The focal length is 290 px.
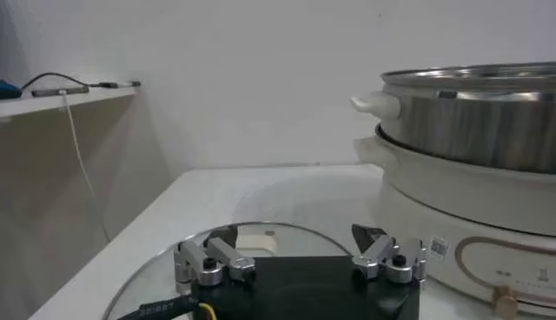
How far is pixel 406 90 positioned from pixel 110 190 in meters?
0.767

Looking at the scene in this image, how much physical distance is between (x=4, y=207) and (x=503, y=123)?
1.120 m

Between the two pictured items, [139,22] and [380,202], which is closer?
[380,202]

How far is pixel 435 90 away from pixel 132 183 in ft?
2.422

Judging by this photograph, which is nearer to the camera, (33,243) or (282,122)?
(282,122)

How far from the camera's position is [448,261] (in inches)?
11.34

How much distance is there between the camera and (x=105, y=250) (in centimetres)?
41.4

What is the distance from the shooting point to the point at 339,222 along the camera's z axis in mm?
450

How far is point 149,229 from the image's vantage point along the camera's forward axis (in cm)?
46.4

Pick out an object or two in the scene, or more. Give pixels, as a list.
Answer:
- glass lid (295,236)

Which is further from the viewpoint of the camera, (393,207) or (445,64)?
(445,64)

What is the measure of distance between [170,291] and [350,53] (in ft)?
1.814

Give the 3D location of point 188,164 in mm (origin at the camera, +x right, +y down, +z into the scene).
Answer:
(-235, 5, 724)

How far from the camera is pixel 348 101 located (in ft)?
2.121

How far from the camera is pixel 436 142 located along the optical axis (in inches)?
10.61

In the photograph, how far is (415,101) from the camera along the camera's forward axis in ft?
0.925

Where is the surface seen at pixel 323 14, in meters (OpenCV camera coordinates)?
(0.089, -0.309, 0.593)

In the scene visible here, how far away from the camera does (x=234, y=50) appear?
63.0 cm
